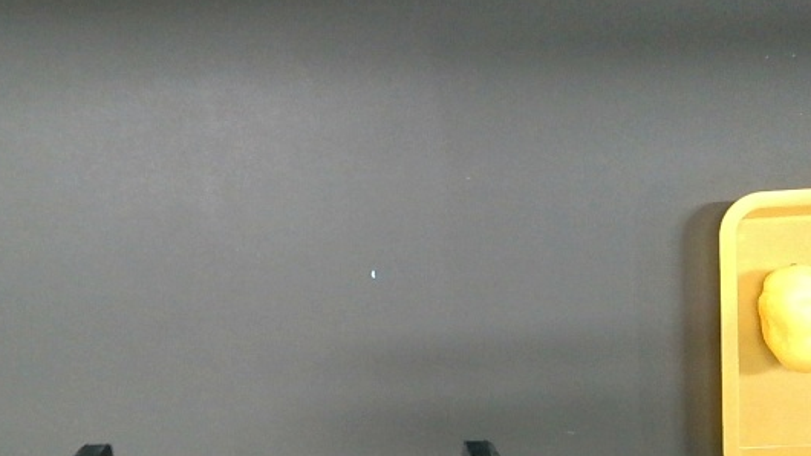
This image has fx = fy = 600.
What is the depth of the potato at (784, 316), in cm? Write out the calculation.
True size: about 8.9 cm
Edges: (784, 267), (784, 368)
Apparent size = 368 - 267 = 101 px
Depth = focal length * true size / apparent size = 600 * 8.9 / 101 = 52.9 cm
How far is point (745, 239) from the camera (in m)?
0.532
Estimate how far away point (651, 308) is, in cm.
54.5
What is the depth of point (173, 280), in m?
0.553
